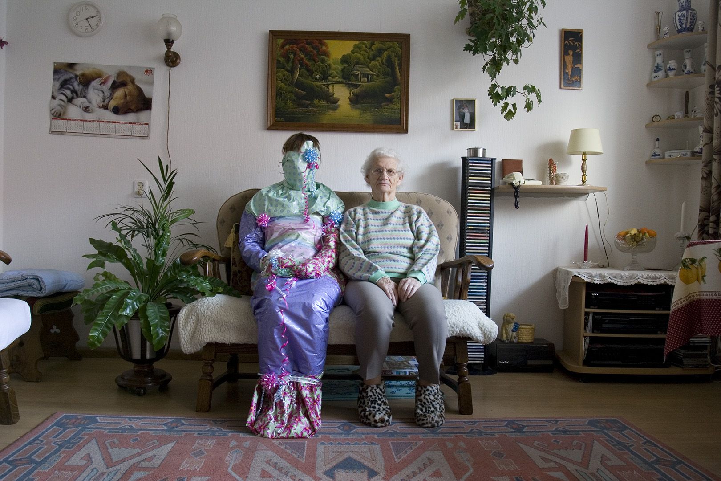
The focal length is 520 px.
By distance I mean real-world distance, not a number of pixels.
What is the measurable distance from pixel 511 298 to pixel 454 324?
1.15 meters

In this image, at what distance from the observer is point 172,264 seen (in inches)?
97.9

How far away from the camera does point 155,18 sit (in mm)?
3062

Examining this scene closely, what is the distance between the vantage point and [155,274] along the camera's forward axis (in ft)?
8.17

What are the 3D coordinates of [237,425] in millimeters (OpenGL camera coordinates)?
(-498, -751, -2104)

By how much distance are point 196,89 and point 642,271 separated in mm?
2783

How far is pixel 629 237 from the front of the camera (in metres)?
2.98

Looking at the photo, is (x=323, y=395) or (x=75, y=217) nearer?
(x=323, y=395)

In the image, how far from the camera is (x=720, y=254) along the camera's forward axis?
1.75m

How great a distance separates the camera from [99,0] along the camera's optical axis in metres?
3.05

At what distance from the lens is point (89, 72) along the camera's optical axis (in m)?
3.05

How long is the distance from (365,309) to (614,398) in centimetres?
140

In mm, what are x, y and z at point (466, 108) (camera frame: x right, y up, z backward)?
(638, 794, -3127)

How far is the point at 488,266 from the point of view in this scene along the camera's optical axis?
2275 mm

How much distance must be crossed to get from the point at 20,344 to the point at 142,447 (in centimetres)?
121

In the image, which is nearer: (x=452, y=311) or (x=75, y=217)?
(x=452, y=311)

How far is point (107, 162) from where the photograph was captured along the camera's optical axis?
3.08m

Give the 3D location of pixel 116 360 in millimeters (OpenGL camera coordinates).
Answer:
(-1436, -708, -3049)

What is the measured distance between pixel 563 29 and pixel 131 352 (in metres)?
3.03

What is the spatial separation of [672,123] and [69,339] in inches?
148
